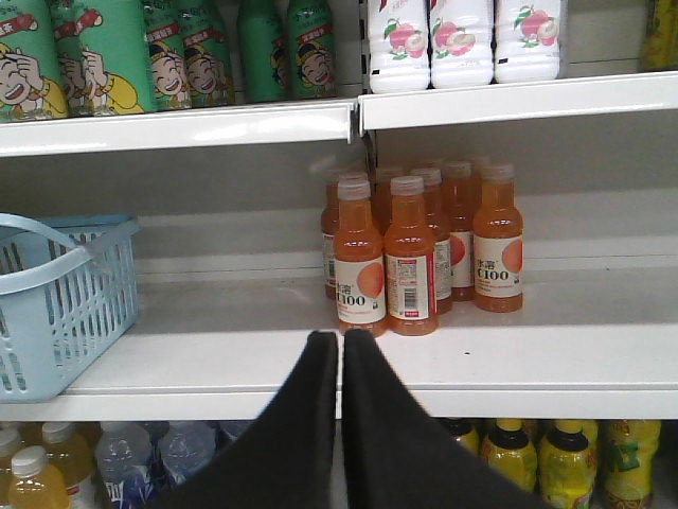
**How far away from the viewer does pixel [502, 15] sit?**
520 millimeters

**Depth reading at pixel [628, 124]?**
771 millimeters

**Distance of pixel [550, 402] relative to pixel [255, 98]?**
545 millimeters

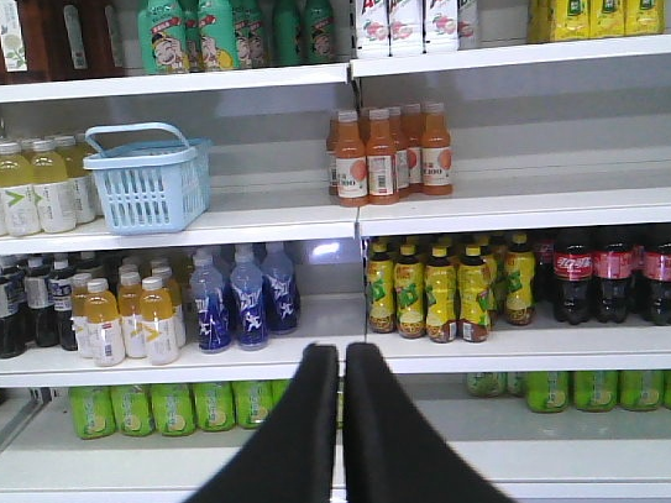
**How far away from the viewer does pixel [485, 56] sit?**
1042 millimeters

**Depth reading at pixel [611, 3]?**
1094 millimeters

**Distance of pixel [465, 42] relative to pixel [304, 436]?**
1306 millimeters

